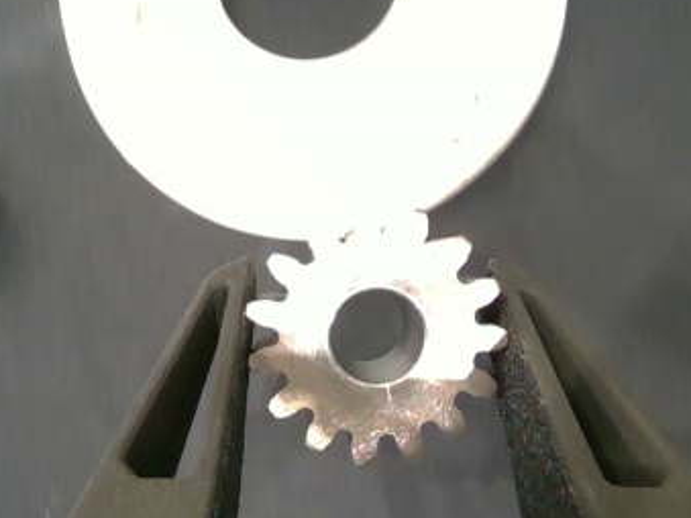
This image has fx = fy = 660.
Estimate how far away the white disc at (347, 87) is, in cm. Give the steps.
True size: about 12.5 cm
Endpoints: (84, 87), (541, 87)
Size in pixels = 541 - 84 = 457 px
Depth = focal length * true size / size in pixels = 660 * 12.5 / 457 = 18.1 cm
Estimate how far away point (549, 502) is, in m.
0.09
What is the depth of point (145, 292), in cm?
19.1
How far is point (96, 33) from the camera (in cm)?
18.2
